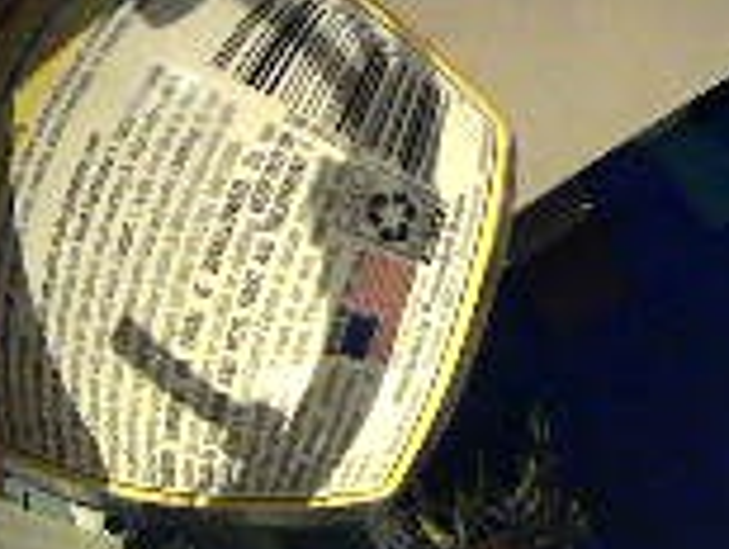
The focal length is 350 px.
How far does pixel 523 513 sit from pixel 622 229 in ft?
3.737

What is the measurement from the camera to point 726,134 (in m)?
0.872

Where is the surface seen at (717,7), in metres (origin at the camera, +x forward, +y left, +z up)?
(0.204, -0.368, 0.336)

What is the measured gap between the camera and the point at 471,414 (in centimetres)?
145.6

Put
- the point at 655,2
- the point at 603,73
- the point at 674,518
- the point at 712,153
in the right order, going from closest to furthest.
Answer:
the point at 655,2 → the point at 603,73 → the point at 674,518 → the point at 712,153

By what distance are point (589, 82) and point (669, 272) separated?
1.084 metres

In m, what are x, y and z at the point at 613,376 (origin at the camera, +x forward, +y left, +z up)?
(1.006, -0.852, -0.374)

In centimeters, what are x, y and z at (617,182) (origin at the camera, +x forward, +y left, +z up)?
(121.4, -104.4, 41.8)

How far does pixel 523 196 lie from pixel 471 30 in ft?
0.925

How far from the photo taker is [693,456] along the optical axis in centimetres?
67.4

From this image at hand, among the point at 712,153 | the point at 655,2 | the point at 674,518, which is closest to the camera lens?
the point at 655,2

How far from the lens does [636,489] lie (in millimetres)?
780

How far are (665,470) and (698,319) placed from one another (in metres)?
0.539

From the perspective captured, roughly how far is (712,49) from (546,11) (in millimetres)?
284

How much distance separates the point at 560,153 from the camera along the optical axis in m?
0.413

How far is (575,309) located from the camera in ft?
3.973

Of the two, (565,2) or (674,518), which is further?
(674,518)

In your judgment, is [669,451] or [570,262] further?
[570,262]

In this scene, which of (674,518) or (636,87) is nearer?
(636,87)

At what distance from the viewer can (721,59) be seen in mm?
267

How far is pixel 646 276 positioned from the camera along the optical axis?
1024 millimetres

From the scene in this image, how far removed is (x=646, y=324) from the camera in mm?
971

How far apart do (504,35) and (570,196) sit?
3.132 ft
